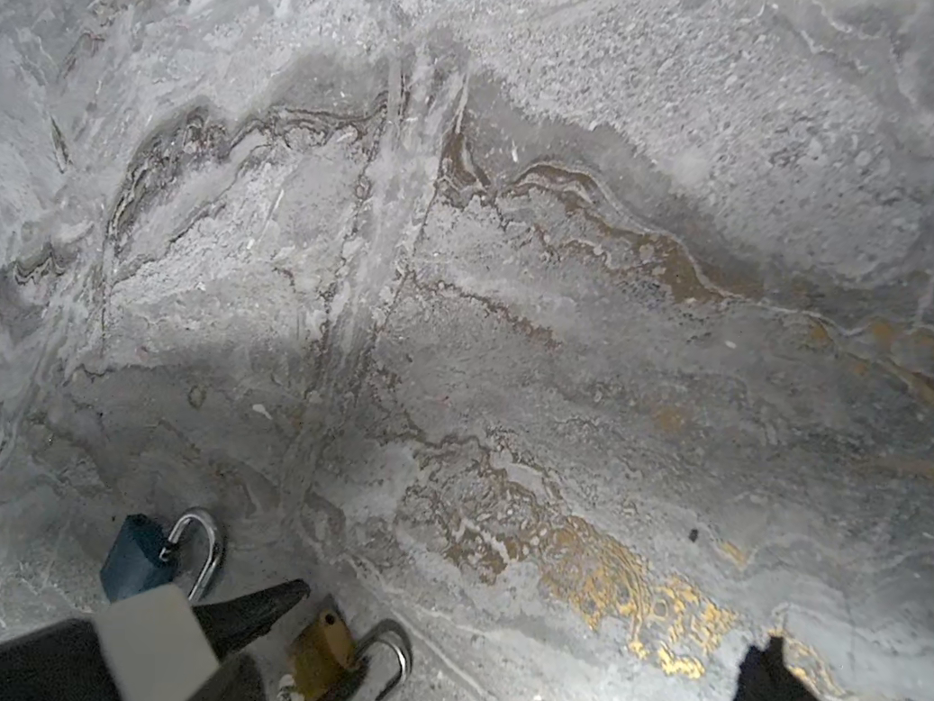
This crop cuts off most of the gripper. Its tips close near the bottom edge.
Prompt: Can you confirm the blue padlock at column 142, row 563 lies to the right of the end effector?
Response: nope

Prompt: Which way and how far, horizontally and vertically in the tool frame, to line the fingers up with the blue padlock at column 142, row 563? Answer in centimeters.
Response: It's 16.8 cm left and 13.1 cm down.

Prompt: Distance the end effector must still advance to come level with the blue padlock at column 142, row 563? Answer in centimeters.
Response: It's 15.4 cm.

